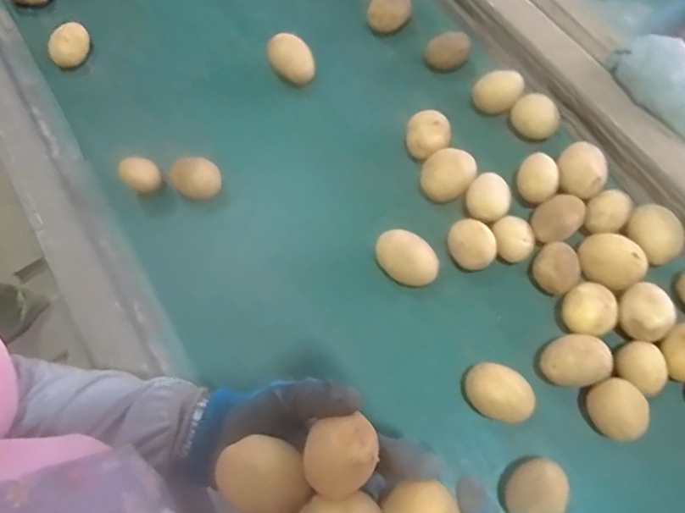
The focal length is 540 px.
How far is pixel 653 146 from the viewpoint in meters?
0.542

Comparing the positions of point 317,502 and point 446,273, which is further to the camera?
point 446,273

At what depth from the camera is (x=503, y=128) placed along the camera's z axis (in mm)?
620

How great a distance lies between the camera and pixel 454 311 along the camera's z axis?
0.547 metres

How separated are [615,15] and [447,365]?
42.8 cm

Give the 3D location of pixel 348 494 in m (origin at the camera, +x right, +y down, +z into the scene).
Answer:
(0.004, 0.141, 0.317)

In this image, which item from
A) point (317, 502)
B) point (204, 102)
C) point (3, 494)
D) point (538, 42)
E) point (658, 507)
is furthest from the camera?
point (204, 102)

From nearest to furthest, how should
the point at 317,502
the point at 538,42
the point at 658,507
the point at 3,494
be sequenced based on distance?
1. the point at 3,494
2. the point at 317,502
3. the point at 658,507
4. the point at 538,42

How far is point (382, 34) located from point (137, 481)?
57.4 cm

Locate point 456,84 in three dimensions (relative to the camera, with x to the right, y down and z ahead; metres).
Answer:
(0.136, -0.206, 0.642)

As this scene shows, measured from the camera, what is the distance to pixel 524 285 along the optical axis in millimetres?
544

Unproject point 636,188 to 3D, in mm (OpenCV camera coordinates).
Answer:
(302, -70, 552)

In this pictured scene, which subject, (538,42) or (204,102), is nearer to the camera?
(538,42)

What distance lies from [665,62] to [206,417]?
55.0cm

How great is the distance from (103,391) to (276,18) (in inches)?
21.21

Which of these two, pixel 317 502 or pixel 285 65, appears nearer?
pixel 317 502

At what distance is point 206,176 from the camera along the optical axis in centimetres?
58.3

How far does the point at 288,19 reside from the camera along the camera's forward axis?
713mm

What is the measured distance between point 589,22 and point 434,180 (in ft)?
0.864

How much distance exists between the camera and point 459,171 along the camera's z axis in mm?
553

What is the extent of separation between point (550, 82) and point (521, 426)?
37.1 cm

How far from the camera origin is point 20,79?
651 mm

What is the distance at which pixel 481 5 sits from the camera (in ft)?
2.060
